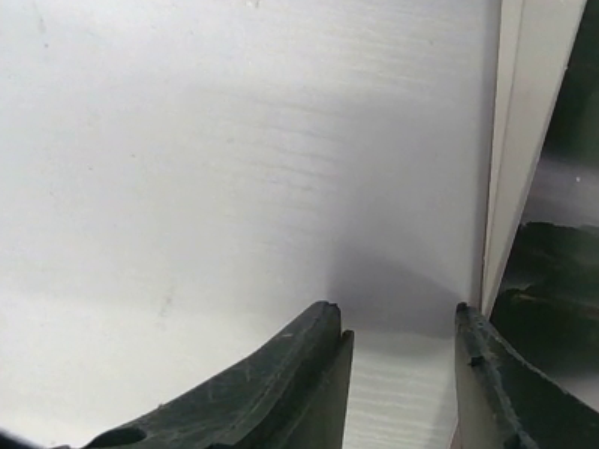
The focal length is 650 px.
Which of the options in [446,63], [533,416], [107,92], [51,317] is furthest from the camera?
[51,317]

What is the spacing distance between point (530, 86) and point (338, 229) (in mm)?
51

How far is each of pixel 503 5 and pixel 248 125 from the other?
56 millimetres

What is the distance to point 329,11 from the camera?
124 millimetres

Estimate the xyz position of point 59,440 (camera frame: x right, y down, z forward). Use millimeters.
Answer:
(-67, 62, 198)

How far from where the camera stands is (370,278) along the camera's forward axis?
0.479 ft

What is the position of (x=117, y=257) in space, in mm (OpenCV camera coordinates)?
(-42, 8, 163)

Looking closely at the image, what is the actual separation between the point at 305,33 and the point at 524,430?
85mm

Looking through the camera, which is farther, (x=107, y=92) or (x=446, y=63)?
(x=107, y=92)

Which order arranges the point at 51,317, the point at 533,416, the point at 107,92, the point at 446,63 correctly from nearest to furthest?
the point at 533,416 < the point at 446,63 < the point at 107,92 < the point at 51,317

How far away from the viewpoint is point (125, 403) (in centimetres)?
18.5

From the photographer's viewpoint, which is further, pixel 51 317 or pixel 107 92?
pixel 51 317

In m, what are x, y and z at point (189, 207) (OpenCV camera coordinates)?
(-0.023, -0.004, 0.152)

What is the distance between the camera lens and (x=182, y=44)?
0.136 metres

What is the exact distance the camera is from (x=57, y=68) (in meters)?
0.146

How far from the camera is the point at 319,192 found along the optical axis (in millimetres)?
141

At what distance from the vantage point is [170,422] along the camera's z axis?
0.083 metres

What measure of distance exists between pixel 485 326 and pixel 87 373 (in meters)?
0.112

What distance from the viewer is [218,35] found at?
133 mm

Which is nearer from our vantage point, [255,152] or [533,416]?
[533,416]

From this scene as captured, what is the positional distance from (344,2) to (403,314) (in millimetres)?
69

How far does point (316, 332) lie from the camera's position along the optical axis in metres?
0.121
